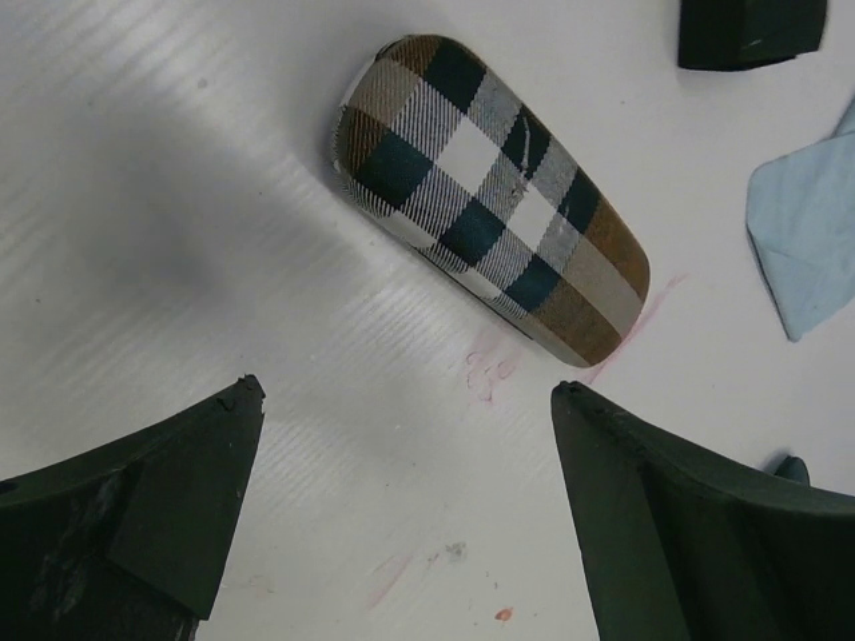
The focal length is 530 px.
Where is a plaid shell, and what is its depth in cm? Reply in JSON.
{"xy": [441, 152], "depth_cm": 15.9}
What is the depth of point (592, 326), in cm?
21.3
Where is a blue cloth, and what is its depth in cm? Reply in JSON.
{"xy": [803, 192], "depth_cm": 30.9}
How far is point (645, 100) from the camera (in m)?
0.24
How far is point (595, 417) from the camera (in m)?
0.11
